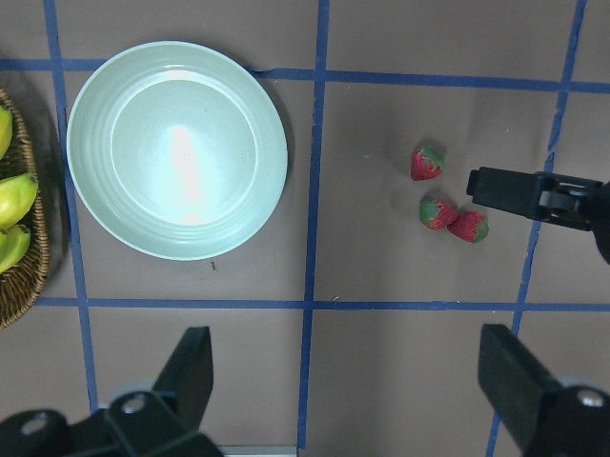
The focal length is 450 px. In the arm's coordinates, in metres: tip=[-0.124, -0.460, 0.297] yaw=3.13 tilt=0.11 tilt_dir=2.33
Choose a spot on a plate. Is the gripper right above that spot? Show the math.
Plate: at (178, 156)
Going straight down, the gripper lands at: (308, 183)
Gap right in the image ~ -0.122 m
Gap up in the image ~ 0.031 m
Image right, in the arm's axes = (cos(yaw), sin(yaw)) = (cos(3.13), sin(3.13)) = (-1.000, 0.012)
Image up, in the arm's axes = (-sin(yaw), cos(yaw)) = (-0.012, -1.000)
Move = gap right * image right + gap up * image up = -0.122 * (-1.000, 0.012) + 0.031 * (-0.012, -1.000) = (0.122, -0.032) m
Target = tip + move = (-0.124, -0.460) + (0.122, -0.032) = (-0.002, -0.492) m
Length of the move = sqrt(0.122**2 + (-0.032)**2) = 0.126 m
Lined up (within 0.02 m)? 0.126 >= 0.02, so no
